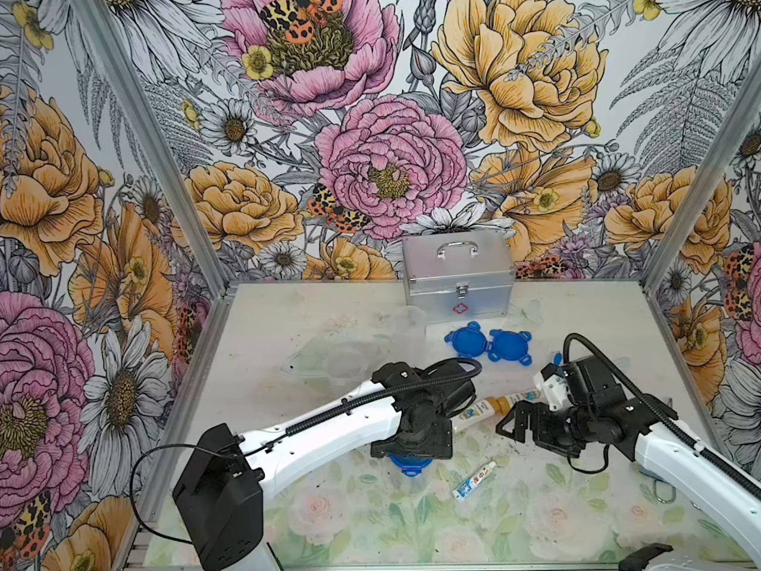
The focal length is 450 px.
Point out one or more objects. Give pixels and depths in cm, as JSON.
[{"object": "toothpaste tube front", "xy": [464, 487], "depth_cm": 87.2}, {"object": "blue lid", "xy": [507, 345], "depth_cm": 110.2}]
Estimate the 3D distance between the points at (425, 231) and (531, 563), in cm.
76.6
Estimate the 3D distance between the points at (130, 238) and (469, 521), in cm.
85.5
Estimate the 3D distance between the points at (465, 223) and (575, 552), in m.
0.750
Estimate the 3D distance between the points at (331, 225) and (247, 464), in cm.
79.1
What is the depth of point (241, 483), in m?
0.427
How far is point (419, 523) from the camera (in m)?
0.839
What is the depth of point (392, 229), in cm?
114.4
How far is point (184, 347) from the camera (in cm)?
110.0
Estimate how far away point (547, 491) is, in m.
0.876
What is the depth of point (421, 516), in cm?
84.8
